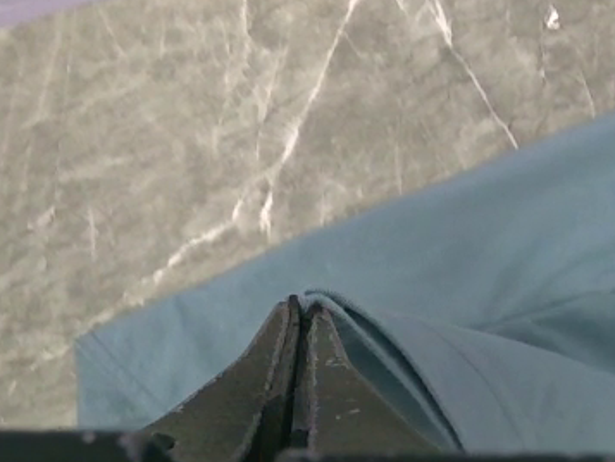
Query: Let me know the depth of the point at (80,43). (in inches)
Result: 15.5in.
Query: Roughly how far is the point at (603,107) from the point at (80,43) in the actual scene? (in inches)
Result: 11.6in.
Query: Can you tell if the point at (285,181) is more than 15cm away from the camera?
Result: Yes.
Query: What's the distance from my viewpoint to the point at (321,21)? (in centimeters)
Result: 38.1cm.
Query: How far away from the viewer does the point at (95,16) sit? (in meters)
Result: 0.396m.
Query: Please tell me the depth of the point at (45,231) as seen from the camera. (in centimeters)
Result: 37.1cm.
